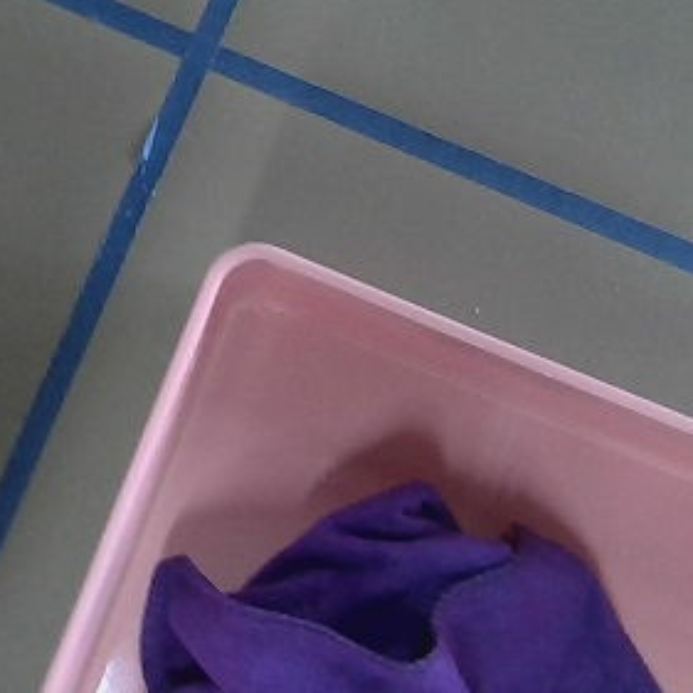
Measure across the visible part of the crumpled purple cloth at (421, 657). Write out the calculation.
Actual size: about 17.1 cm
Opposite edges: (141, 657), (639, 657)
Apparent size = 639 - 141 = 498 px
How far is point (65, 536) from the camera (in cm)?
40.7
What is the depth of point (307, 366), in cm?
40.5
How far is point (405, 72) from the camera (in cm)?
41.8
